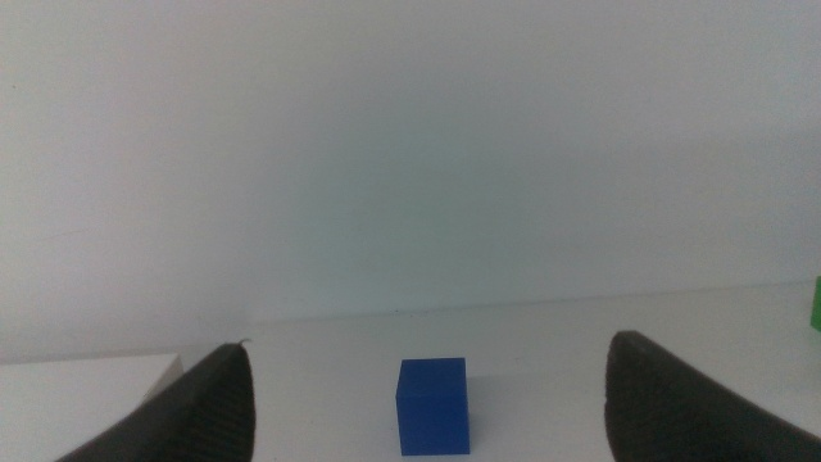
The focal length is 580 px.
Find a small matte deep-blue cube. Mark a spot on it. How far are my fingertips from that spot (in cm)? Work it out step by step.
Where the fingertips would meet: pixel (429, 382), depth ≈ 11.9 cm
Small matte deep-blue cube: pixel (431, 389), depth ≈ 41.6 cm
Ahead = object depth - fingertip depth = 41.6 - 11.9 = 29.7 cm
Right of the fingertips ≈ 1.2 cm
Down from the fingertips ≈ 8.2 cm
Straight-line distance = sqrt(ahead^2 + right^2 + down^2) = sqrt(29.7^2 + 1.2^2 + 8.2^2) = 30.8 cm
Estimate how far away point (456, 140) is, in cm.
60.0
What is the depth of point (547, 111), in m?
0.592
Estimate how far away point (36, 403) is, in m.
0.536
